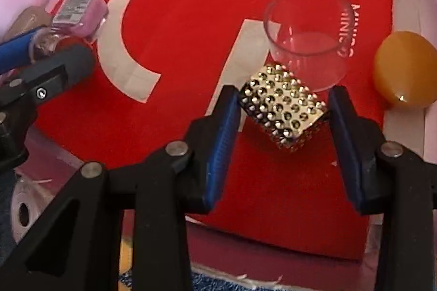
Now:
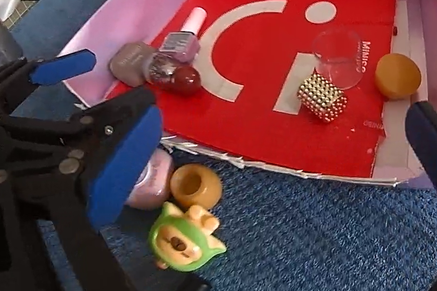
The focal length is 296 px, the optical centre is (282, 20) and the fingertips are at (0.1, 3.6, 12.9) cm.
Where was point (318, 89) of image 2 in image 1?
[276, 92]
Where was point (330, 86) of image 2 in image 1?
[297, 85]
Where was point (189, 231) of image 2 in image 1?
out of view
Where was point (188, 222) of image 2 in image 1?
out of view
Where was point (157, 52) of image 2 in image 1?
[48, 24]
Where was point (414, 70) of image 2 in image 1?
[435, 62]
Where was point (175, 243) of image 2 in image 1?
out of view
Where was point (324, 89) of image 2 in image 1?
[287, 92]
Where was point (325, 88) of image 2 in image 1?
[288, 89]
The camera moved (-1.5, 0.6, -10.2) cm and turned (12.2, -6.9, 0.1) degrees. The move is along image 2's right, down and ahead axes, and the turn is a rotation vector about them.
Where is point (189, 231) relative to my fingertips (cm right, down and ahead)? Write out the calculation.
In image 1: out of view, so can't triangulate
Depth: about 13.2 cm
Right of the camera: about -5.4 cm
Down from the camera: about 12.2 cm
From the fingertips = (right, down, depth) - fingertips = (-5.4, 12.2, 13.2) - (0.1, 3.6, 12.9) = (-5.5, 8.6, 0.3) cm
Between the fingers? no
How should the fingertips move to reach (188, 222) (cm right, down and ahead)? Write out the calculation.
In image 1: out of view, so can't triangulate
Depth: about 13.7 cm
Right of the camera: about -5.5 cm
Down from the camera: about 11.9 cm
From the fingertips = (right, down, depth) - fingertips = (-5.5, 11.9, 13.7) - (0.1, 3.6, 12.9) = (-5.6, 8.3, 0.8) cm
Between the fingers? no
